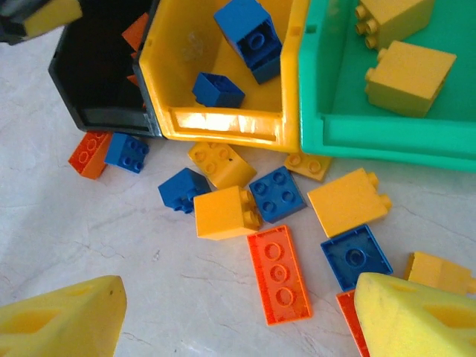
Say the move that gets the fingers lined up with the green bin near 387,137.
(A) 8.9 centimeters right / 1.9 centimeters up
(B) 8.9 centimeters left / 1.9 centimeters up

A

If I'm the end effector, what's the offset to the yellow-orange bin near 223,119 from my fingertips?

1.0 centimeters left / 1.6 centimeters up / 14.9 centimeters forward

Check whether the end effector's approach axis comes within 2 centimeters of the blue brick near 277,193.
(A) No
(B) Yes

A

sideways move needed to align with the yellow brick near 223,212?

1.0 centimeters left

How far does the blue brick near 277,193 lie from the point of view of this shot?
(A) 34.7 centimeters
(B) 21.5 centimeters

B

Depth estimate for the green bin near 387,137, please.
(A) 17.2 centimeters
(B) 6.1 centimeters
(C) 10.2 centimeters

A

For alignment with the flat orange-red brick near 280,274, would you move the gripper left or right?
(A) right
(B) left

A

Along the direction of approach, how far does the yellow brick near 223,212 lie ahead of the tips?
(A) 6.5 centimeters
(B) 3.7 centimeters
(C) 11.4 centimeters
(D) 2.1 centimeters

C

